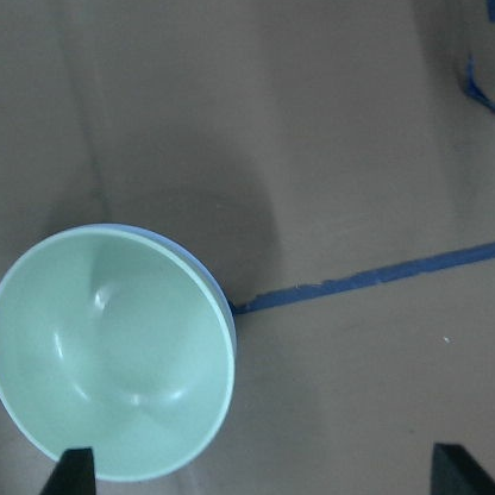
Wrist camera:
How far to the side of the end effector does the bowl near (110,336) lie?
[A] 8.2 centimeters to the right
[B] 8.2 centimeters to the left
[B]
What is the depth gap between the gripper fingertips and the bowl near (110,336), along the approach direction only?
[A] 27.0 centimeters
[B] 18.8 centimeters
[B]
